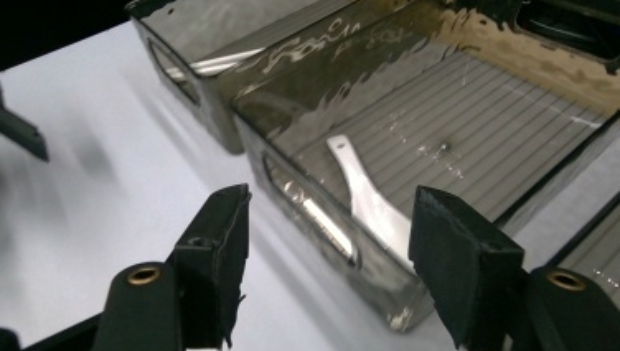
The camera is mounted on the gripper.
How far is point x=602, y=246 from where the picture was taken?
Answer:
Approx. 217 millimeters
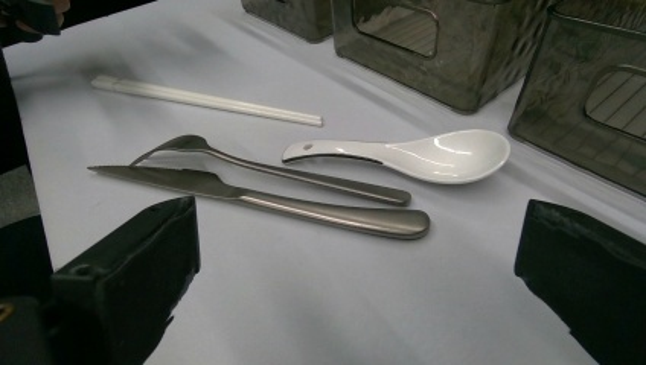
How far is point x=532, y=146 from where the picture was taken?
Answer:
Approx. 204 millimeters
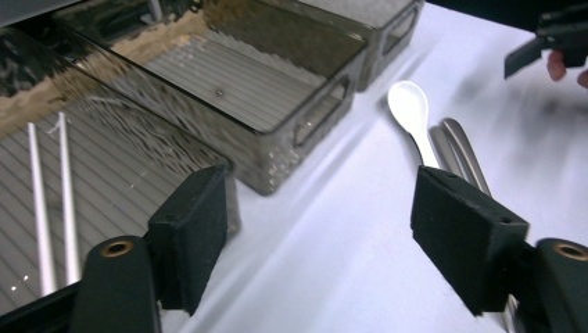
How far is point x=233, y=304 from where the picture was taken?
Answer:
Approx. 203 millimeters
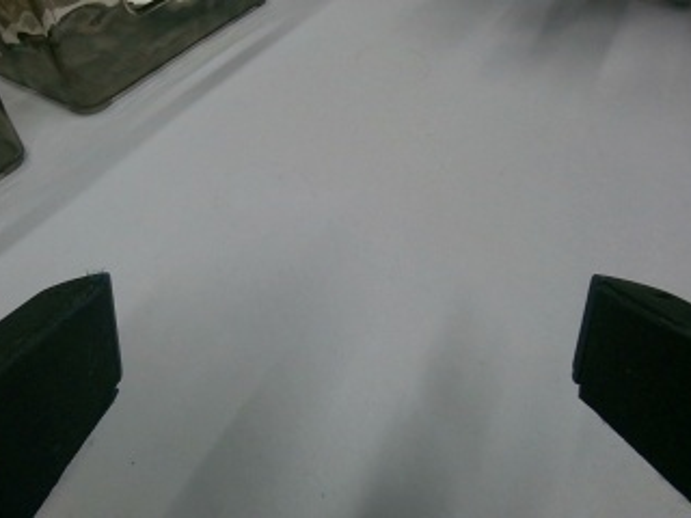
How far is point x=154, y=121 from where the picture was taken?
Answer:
Approx. 203 millimeters
